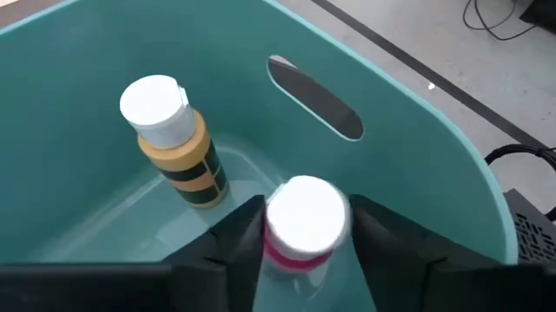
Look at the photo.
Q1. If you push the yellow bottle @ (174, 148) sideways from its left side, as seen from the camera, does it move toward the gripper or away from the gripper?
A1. Toward the gripper

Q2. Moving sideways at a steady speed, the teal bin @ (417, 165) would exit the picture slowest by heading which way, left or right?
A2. Left

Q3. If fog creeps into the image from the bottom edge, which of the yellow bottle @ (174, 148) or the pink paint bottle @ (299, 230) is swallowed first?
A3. The pink paint bottle

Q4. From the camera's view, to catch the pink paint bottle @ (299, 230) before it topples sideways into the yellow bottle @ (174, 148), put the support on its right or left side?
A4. Left

